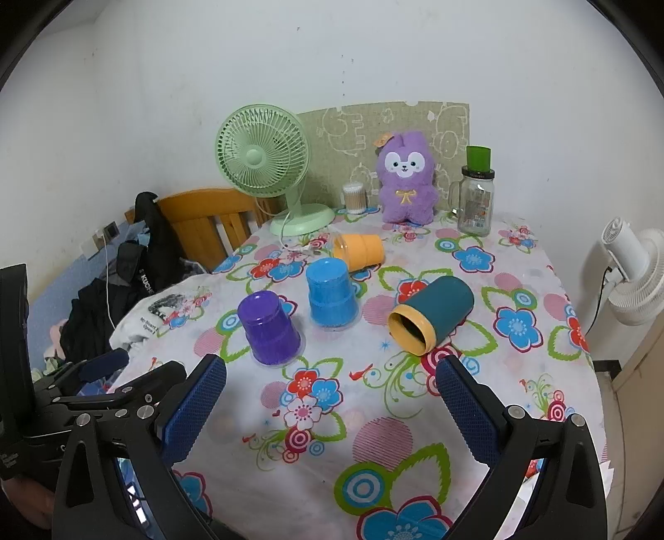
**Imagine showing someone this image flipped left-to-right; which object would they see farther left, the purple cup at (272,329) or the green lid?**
the green lid

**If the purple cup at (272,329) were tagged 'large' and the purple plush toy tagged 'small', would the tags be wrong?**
yes

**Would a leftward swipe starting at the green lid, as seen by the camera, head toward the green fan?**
yes

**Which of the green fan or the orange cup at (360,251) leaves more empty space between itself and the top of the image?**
the orange cup

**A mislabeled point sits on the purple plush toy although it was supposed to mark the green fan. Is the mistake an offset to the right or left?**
right

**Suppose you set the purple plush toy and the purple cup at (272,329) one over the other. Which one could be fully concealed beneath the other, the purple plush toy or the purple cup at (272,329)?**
the purple cup

